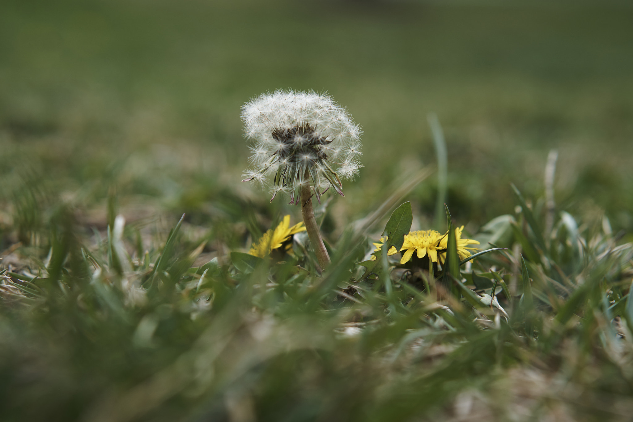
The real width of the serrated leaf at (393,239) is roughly 0.7 centimeters.
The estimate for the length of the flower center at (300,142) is 1.7 centimeters.
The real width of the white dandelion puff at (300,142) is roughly 3.9 centimeters.
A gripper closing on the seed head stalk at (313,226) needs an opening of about 0.4 centimeters.
